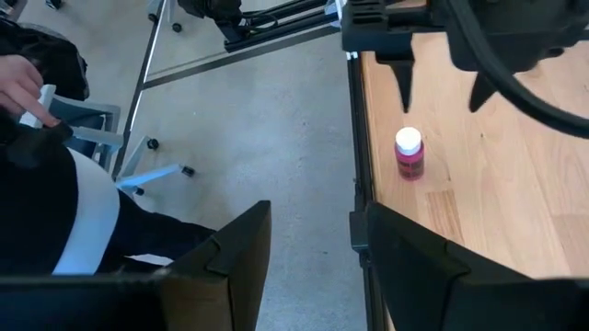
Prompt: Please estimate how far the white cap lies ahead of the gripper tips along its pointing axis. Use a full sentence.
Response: Along the tool axis, the white cap sits beyond the tool tip by 22.9 cm.

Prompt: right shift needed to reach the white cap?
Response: yes

